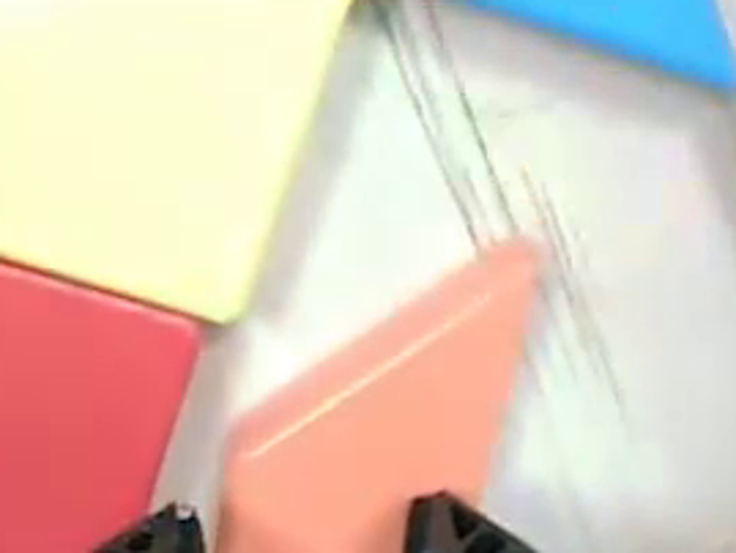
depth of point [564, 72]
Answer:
Looks like 12 cm.
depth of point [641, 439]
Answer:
Looks like 13 cm.
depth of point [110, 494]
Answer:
Looks like 12 cm.
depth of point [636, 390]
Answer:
Looks like 13 cm.
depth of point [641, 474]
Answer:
Looks like 13 cm.
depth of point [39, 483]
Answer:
Looks like 12 cm.
